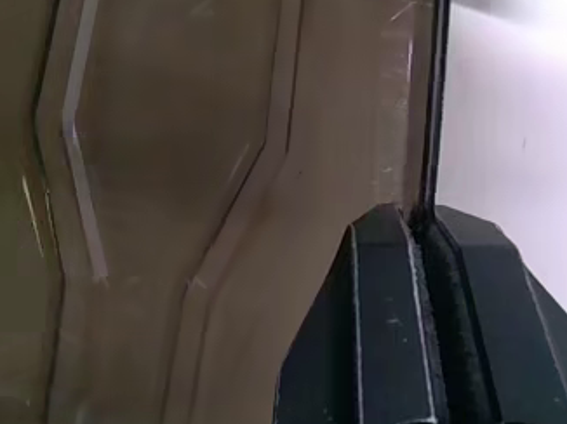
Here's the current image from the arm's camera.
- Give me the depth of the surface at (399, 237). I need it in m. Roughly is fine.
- 0.08 m.
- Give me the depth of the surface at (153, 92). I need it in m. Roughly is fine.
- 0.12 m.
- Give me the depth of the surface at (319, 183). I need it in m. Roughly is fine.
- 0.12 m.
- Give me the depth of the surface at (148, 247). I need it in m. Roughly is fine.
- 0.11 m.
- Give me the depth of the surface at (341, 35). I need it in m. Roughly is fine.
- 0.12 m.
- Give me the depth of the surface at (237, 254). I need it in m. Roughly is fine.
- 0.11 m.
